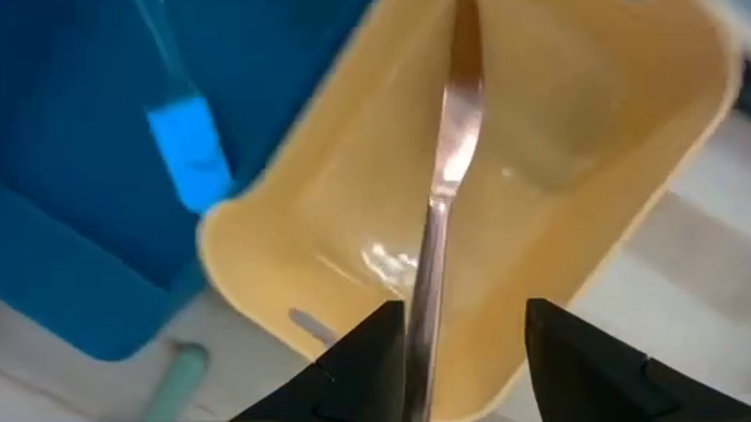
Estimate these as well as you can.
1. How far am I from the copper-coloured utensil @ column 439, row 233, measured at the fingertips in centimetres? A rough figure will do. Digits only.
11
